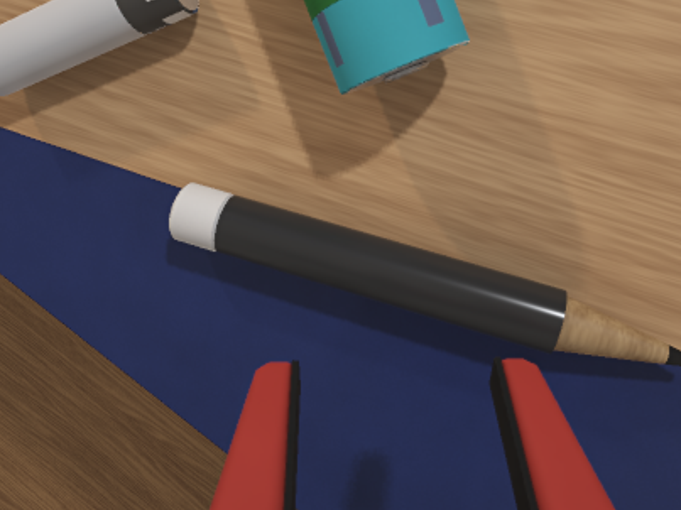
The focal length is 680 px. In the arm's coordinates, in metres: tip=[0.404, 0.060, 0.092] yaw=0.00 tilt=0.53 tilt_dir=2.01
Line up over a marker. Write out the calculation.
Marker: at (409, 277)
Where the gripper would land: (428, 281)
Gap right in the image ≈ -0.005 m
Gap up in the image ≈ 0.001 m
Image right, in the arm's axes = (cos(yaw), sin(yaw)) = (cos(0.00), sin(0.00)) = (1.000, 0.000)
Image up, in the arm's axes = (-sin(yaw), cos(yaw)) = (0.000, 1.000)
Move = gap right * image right + gap up * image up = -0.005 * (1.000, 0.000) + 0.001 * (0.000, 1.000) = (-0.005, 0.001) m
New position = tip + move = (0.404, 0.060) + (-0.005, 0.001) = (0.399, 0.061) m
Length of the move = sqrt((-0.005)^2 + 0.001^2) = 0.005 m
Already lined up (within 0.02 m)? 0.005 < 0.02, so yes
